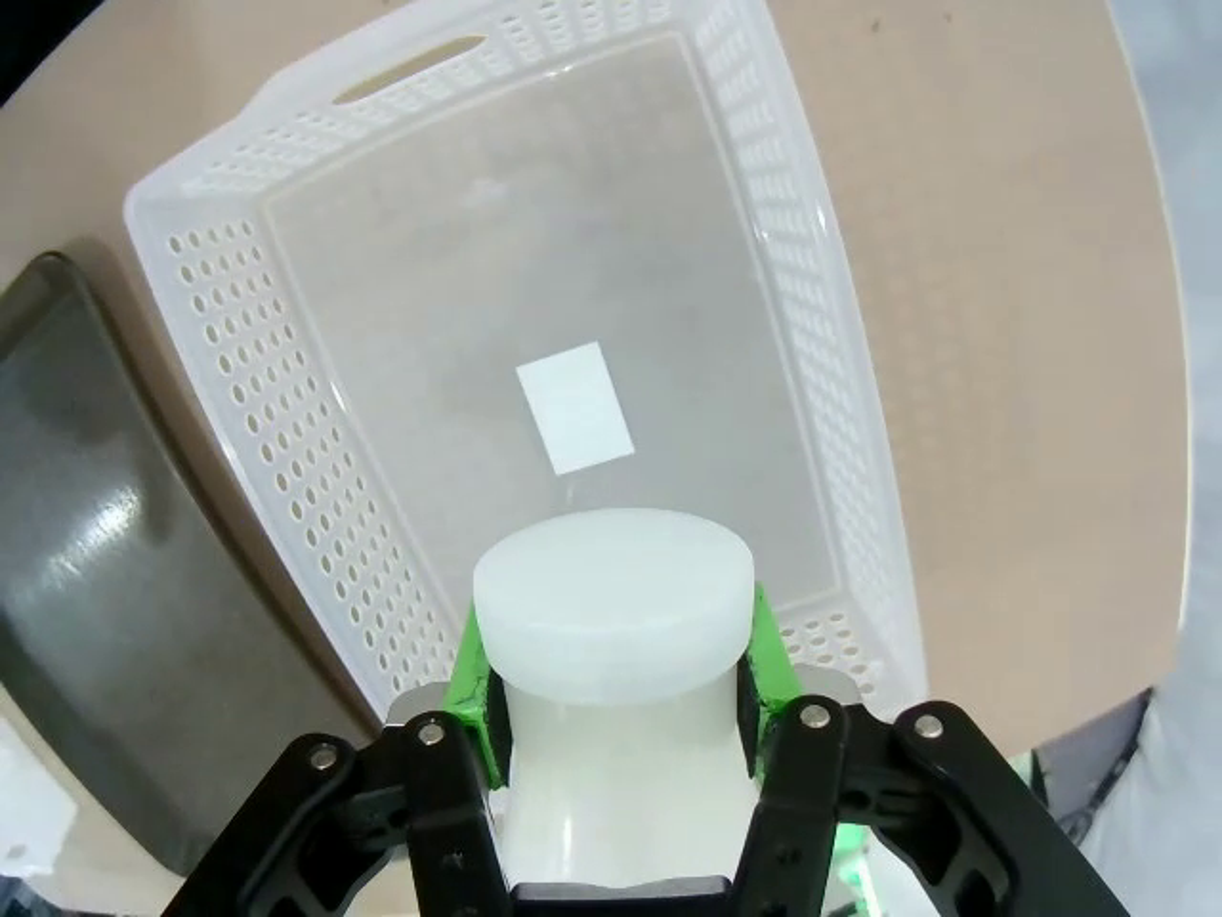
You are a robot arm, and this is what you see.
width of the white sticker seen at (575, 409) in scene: 3.6 cm
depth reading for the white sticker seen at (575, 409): 28.2 cm
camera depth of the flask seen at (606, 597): 12.1 cm
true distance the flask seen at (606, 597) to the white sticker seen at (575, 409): 16.9 cm
